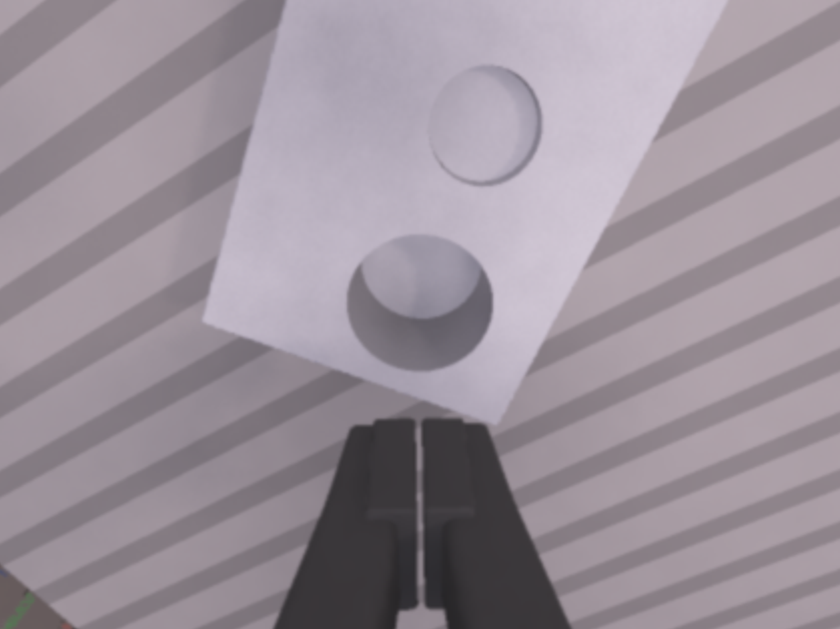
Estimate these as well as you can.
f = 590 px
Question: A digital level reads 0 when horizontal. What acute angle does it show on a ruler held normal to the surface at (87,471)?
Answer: 90 deg.

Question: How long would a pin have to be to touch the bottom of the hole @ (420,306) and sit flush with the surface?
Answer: 1.4 inches.

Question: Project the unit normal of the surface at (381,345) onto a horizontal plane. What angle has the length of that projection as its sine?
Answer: 90 deg.

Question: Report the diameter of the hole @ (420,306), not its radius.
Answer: 1.5 inches.

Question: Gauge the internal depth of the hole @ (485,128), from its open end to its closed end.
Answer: 0.3 inches.

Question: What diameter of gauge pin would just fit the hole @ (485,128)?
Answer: 1.0 inches.

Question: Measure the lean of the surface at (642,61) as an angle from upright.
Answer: 90 deg.

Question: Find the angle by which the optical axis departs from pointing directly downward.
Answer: 22 deg.

